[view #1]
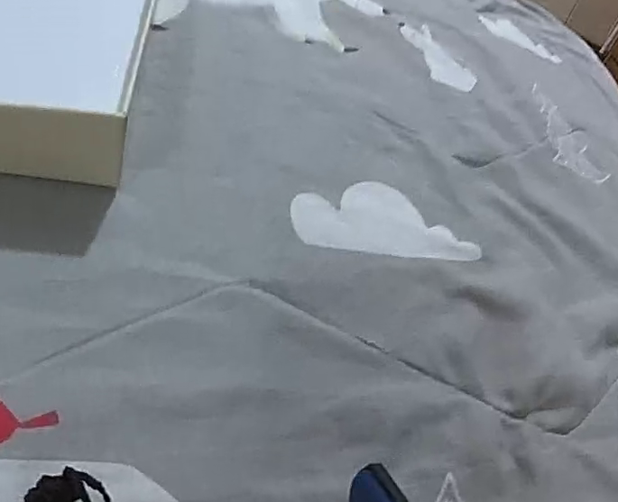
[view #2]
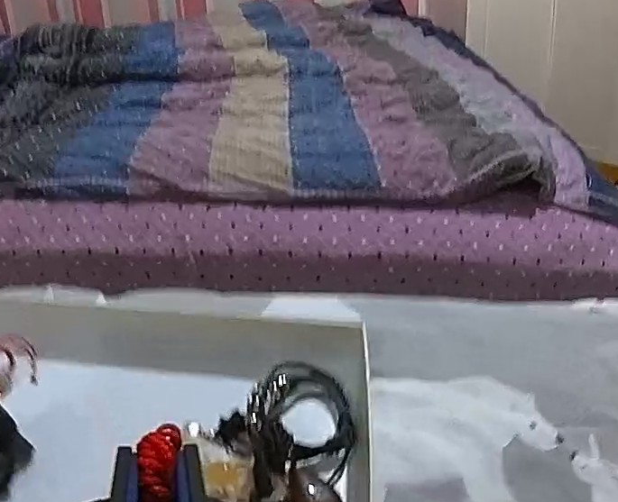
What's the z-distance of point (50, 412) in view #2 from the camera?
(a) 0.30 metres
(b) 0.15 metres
a
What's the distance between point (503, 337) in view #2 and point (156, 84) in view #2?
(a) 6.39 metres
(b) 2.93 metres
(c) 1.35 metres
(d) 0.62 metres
c
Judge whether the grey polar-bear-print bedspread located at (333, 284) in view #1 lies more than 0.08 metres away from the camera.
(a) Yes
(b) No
a
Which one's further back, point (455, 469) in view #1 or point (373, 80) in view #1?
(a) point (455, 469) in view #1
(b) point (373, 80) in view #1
b
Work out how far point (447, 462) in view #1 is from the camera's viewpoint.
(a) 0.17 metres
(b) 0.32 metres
a
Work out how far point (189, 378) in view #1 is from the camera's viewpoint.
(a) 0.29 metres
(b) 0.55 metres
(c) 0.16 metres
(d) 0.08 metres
c
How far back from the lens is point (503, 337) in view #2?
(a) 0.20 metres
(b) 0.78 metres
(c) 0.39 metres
c
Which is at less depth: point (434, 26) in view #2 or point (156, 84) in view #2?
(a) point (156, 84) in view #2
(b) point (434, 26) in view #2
a
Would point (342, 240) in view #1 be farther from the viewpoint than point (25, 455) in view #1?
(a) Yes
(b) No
a
